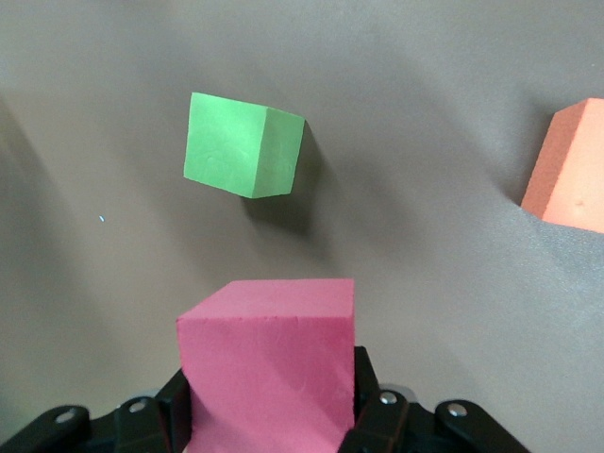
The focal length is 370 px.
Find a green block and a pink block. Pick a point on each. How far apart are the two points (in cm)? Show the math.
Green block: at (242, 143), depth ~ 23.6 cm
Pink block: at (267, 344), depth ~ 11.6 cm
Offset in the image plane ~ 9.6 cm
Depth offset = 23.6 - 11.6 = 12.0 cm
Total distance = sqrt(offset in the image plane**2 + depth offset**2) = sqrt(9.6**2 + 12.0**2) = 15.4 cm
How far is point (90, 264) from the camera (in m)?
0.40
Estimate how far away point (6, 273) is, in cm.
47.1
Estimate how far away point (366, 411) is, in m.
0.11
